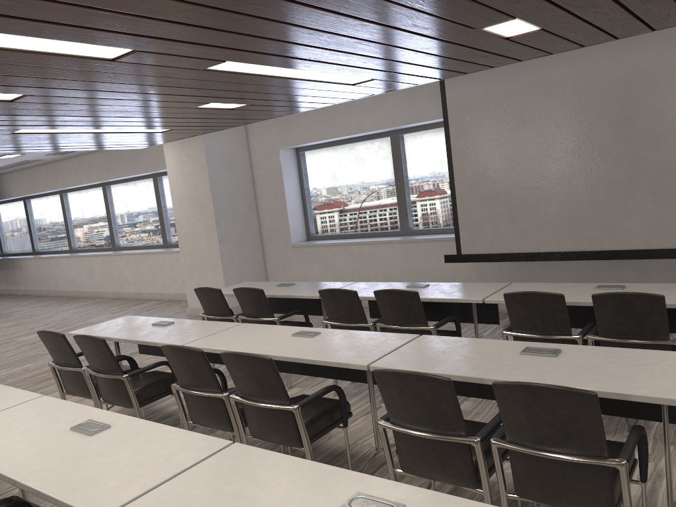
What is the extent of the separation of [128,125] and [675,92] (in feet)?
15.6

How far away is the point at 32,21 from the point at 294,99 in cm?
282

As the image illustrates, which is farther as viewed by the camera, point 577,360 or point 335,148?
point 335,148

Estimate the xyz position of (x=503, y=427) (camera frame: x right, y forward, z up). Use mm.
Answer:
(686, 2427, -720)

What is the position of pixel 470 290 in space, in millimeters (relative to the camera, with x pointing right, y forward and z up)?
(1031, 4560, -289)

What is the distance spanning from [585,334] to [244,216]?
6.08 meters

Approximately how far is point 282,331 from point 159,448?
5.65ft

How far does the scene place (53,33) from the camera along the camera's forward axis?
2351 mm

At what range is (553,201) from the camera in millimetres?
5724

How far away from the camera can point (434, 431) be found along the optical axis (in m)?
2.47

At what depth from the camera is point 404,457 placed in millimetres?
2649

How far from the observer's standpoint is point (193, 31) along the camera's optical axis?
2.55 m

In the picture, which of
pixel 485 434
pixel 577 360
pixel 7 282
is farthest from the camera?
pixel 7 282

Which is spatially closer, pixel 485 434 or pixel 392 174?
pixel 485 434

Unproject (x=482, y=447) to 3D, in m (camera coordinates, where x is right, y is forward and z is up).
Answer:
(0.59, 2.38, -0.79)

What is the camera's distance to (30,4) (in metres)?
2.00

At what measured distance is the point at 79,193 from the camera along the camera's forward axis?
41.9 ft

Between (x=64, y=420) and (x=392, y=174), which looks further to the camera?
(x=392, y=174)

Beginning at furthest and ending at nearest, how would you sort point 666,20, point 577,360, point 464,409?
point 464,409, point 666,20, point 577,360

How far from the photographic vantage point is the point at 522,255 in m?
5.99

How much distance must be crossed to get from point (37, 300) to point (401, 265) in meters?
9.16

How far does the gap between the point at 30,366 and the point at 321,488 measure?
6.44 metres

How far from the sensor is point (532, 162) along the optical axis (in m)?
5.78
